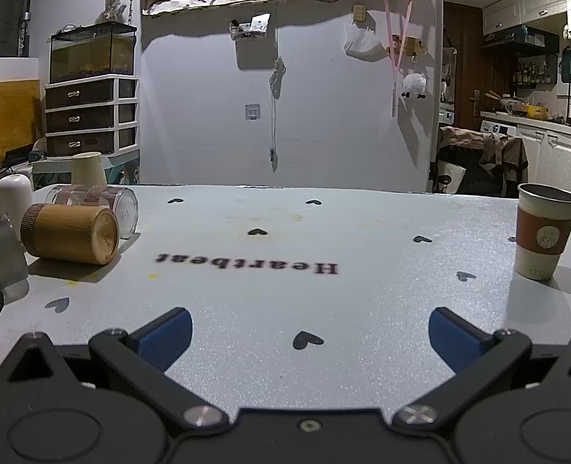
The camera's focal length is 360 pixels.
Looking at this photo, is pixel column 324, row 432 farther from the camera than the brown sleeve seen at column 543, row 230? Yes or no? no
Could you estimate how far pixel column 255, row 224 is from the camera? Estimated at 55 cm.
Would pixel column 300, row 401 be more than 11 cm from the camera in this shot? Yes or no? yes
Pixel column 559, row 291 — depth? Depth: 34 cm.
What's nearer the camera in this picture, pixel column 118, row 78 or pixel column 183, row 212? Pixel column 183, row 212 is closer.
